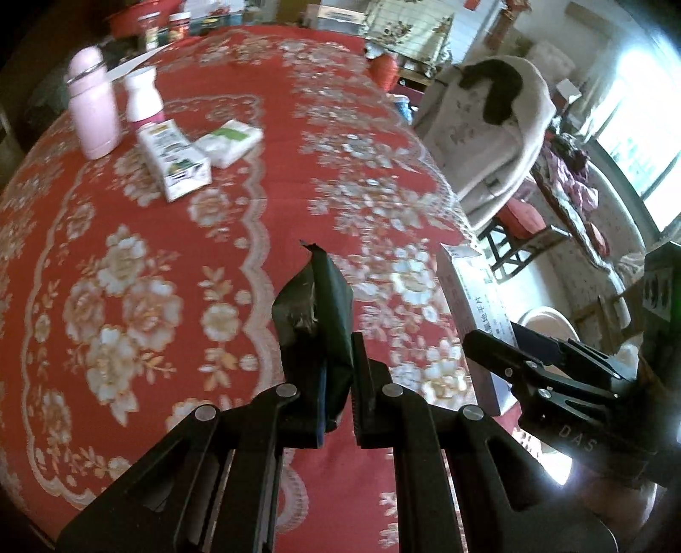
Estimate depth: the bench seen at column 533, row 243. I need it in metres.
1.128 m
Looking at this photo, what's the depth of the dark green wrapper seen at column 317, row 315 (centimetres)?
10.0 cm
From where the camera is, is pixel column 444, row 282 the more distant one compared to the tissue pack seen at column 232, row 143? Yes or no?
no
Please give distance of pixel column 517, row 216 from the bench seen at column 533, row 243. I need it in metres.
0.177 m
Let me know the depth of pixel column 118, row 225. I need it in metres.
0.189 m
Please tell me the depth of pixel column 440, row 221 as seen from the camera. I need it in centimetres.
29.7 cm
